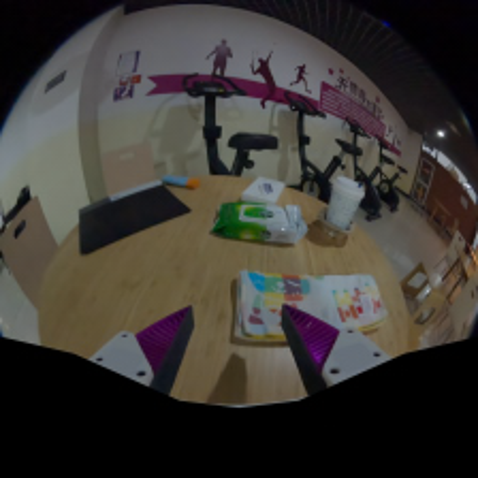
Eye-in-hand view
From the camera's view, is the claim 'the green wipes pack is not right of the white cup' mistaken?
No
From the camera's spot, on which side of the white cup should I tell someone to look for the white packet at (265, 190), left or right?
Left
